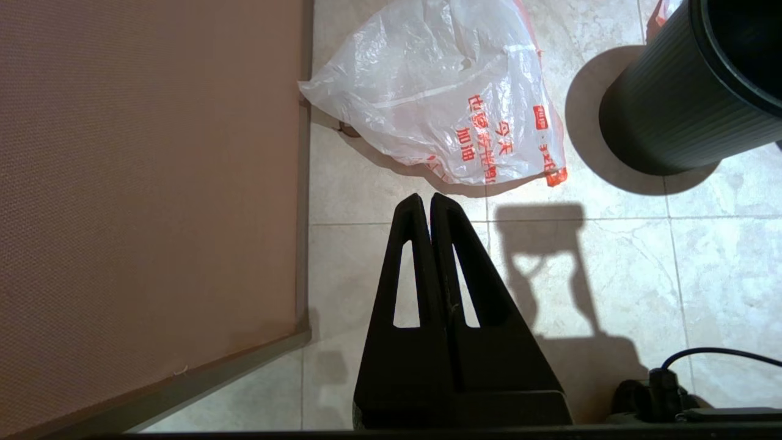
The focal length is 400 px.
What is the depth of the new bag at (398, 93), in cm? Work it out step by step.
Real span ≈ 37.7 cm
Edge pixels: (302, 93), (547, 93)
Apparent span = 547 − 302 = 245 px
Distance = focal length × real span ÷ apparent span = 400 × 37.7 ÷ 245 = 61.6 cm
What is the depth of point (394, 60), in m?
0.672
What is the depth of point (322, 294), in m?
0.657
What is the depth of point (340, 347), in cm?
64.1
